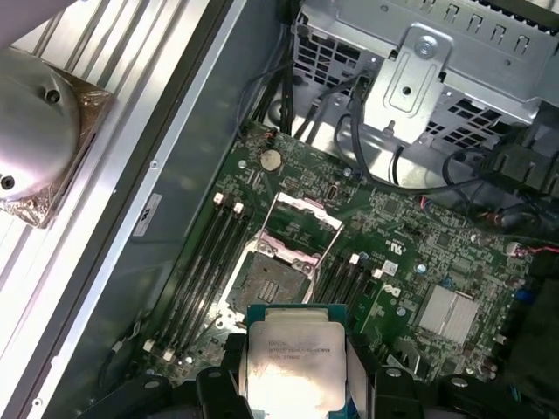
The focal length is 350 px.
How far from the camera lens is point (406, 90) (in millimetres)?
256

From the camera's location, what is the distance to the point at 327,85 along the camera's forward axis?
13.42 inches

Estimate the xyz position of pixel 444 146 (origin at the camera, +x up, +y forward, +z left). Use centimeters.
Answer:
(6.8, 34.9, -16.9)

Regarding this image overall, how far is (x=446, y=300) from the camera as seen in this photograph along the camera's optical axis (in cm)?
31.3

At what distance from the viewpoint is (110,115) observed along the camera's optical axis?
36.4 centimetres

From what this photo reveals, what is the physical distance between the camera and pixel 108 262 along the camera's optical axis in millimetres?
182

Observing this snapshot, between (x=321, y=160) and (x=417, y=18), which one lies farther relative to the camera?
(x=321, y=160)

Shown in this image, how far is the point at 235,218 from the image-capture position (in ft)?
1.075

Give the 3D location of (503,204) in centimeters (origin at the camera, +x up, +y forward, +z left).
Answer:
(0.8, 31.6, -20.8)

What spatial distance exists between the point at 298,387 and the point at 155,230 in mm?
152

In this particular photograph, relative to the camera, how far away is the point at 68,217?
1.172 feet

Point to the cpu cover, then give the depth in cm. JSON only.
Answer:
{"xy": [301, 229], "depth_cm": 33.0}

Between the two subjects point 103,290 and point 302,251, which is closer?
point 103,290

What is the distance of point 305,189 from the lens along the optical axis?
1.094ft

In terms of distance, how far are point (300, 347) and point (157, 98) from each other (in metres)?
0.311

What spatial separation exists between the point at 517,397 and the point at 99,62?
513 millimetres

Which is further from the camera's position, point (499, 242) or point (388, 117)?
point (499, 242)

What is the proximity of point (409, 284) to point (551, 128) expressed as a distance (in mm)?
167
